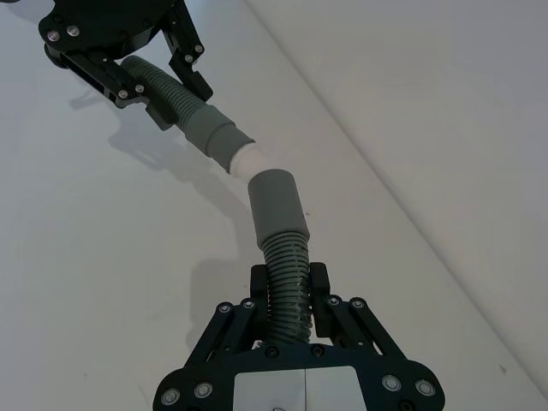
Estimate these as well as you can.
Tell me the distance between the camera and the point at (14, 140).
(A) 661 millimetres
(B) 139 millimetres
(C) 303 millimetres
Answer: (C) 303 millimetres
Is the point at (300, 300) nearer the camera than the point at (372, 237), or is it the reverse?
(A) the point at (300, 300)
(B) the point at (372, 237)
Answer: (A) the point at (300, 300)
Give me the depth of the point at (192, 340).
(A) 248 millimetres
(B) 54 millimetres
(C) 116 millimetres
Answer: (A) 248 millimetres
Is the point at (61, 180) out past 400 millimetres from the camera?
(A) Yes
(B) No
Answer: (B) No
